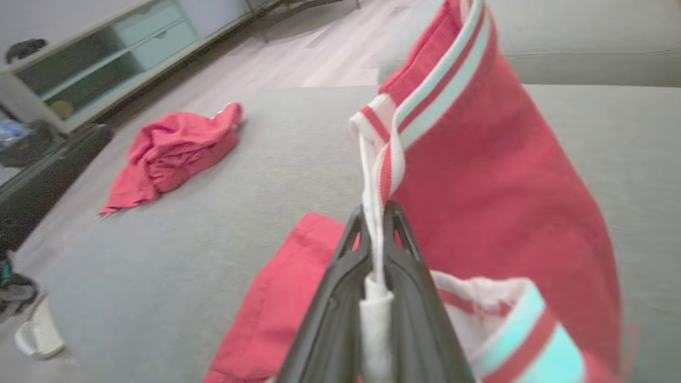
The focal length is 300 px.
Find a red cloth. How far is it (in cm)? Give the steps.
Location: (182, 143)
Opposite edges: (148, 123), (183, 181)
Size in the image = sqrt((183 - 148)^2 + (181 - 123)^2) = 68 px
True size: about 9.4 cm
Depth = focal length * true size / size in the image = 300 * 9.4 / 68 = 41.5 cm
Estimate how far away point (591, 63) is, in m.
0.468
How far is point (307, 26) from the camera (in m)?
2.195
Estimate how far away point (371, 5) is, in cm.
217.4
